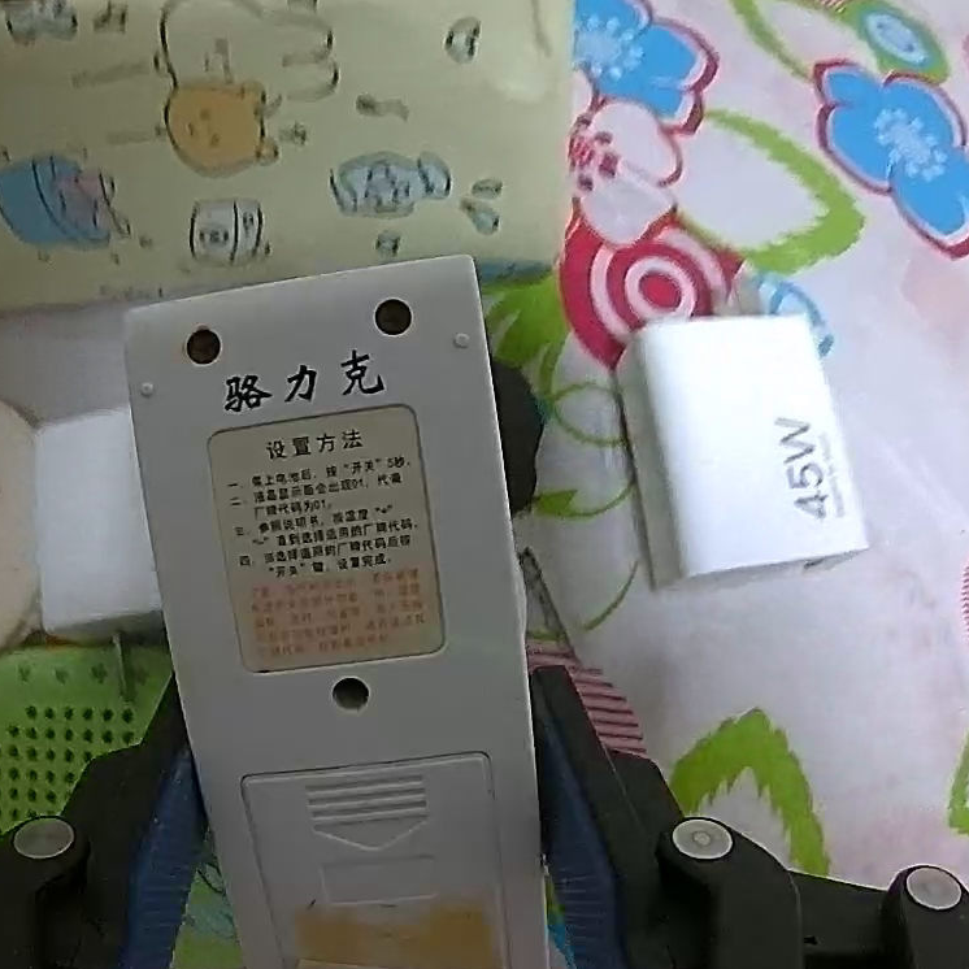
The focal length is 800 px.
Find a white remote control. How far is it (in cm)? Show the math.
Position in the image: (316, 435)
Endpoints: (183, 704), (524, 656)
Apparent span = √((524 - 183)² + (704 - 656)²) = 344 px
Real span ≈ 4.3 cm
Distance from the camera = focal length × real span / apparent span = 800 × 4.3 / 344 = 10.0 cm
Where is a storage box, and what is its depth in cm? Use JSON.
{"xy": [216, 8], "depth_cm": 11.0}
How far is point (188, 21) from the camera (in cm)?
11.2
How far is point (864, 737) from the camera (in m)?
0.160
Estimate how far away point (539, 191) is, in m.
0.155
